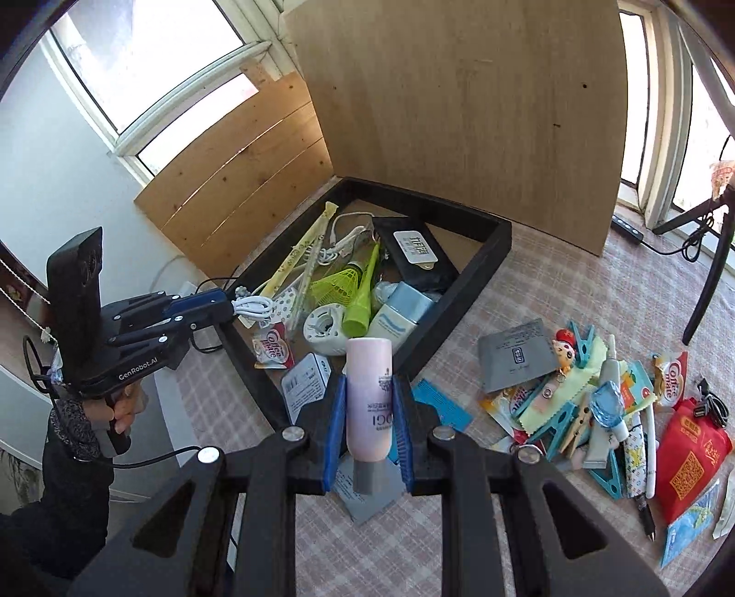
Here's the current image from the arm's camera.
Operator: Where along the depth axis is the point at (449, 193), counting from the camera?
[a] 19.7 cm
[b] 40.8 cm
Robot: [b] 40.8 cm
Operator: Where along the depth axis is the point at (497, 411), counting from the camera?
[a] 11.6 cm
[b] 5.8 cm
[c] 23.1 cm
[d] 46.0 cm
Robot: [c] 23.1 cm
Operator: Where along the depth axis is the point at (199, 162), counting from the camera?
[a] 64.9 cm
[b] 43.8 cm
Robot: [b] 43.8 cm
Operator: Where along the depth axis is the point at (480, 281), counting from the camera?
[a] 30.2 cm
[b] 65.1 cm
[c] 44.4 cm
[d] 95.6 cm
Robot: [a] 30.2 cm
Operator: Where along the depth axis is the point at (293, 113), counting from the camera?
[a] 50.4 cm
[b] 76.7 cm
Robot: [a] 50.4 cm
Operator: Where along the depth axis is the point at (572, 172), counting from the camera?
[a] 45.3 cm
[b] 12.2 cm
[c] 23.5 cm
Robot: [c] 23.5 cm
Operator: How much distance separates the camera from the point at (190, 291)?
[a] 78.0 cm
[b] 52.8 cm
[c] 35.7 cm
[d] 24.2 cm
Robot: [b] 52.8 cm
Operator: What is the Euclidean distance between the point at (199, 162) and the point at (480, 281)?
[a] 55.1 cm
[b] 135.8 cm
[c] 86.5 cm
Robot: [a] 55.1 cm
